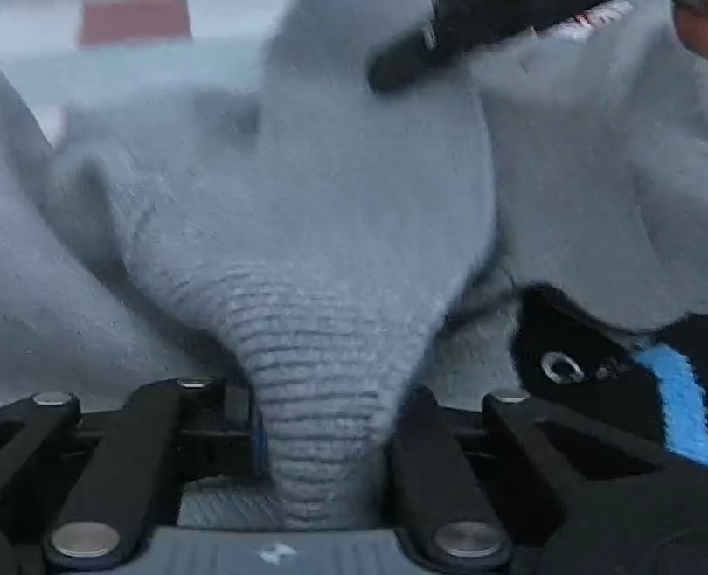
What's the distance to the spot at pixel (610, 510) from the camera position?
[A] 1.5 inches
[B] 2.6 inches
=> [B] 2.6 inches
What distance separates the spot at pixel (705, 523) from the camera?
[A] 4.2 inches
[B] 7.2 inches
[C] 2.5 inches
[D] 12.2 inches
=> [C] 2.5 inches
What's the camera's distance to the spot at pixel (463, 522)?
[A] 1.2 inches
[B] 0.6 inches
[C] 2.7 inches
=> [C] 2.7 inches
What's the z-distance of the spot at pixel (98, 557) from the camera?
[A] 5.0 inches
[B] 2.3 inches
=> [B] 2.3 inches
